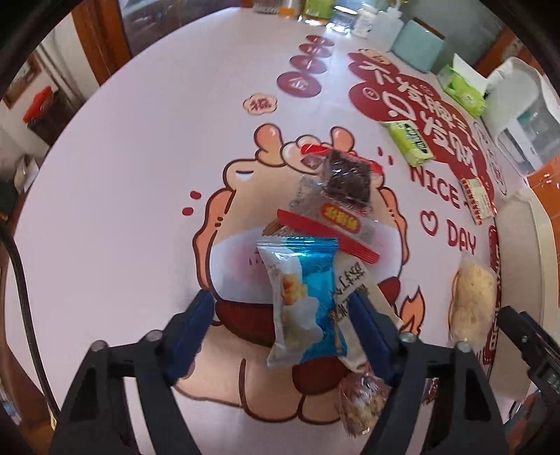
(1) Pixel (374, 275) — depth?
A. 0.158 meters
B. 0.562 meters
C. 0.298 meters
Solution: A
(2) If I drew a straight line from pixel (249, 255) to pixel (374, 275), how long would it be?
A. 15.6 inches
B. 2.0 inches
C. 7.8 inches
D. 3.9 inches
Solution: D
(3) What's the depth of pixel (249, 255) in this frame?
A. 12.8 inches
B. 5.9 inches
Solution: B
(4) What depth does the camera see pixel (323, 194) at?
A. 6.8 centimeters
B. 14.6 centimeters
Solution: B
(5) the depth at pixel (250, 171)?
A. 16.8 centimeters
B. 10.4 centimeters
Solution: A
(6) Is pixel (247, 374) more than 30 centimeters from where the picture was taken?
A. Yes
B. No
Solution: B
